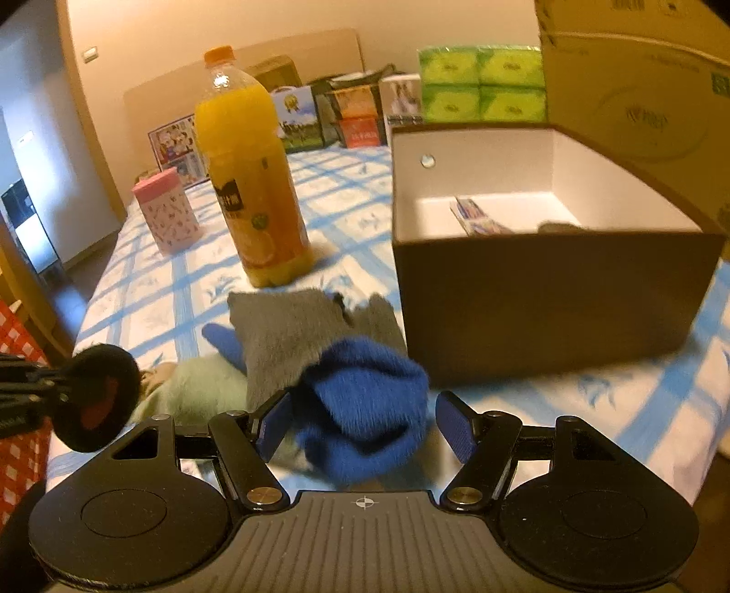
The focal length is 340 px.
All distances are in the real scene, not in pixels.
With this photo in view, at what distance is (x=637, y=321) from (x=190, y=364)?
1.025ft

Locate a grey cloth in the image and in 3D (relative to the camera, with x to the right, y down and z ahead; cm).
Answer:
(283, 338), at (-4.5, 1.3, 18.6)

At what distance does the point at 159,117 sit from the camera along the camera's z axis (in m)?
1.27

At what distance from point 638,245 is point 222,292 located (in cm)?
41.0

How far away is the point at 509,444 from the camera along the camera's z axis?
0.08m

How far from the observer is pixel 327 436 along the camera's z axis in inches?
7.01

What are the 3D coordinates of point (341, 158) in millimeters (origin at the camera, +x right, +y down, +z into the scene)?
(-57, -384, 772)

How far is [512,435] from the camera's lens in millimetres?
80

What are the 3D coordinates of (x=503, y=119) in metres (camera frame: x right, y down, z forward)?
(0.258, -0.365, 0.521)

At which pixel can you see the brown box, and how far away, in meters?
[548, 292], 0.172 meters

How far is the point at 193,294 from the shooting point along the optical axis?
0.40 metres

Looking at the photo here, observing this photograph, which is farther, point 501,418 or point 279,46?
point 279,46

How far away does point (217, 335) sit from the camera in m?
0.25

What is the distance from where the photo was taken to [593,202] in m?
0.33

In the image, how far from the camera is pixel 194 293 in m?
0.40

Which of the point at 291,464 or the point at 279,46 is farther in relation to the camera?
the point at 279,46

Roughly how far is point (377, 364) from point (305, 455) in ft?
0.21

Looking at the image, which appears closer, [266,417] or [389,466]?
[266,417]

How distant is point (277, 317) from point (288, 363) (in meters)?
0.04
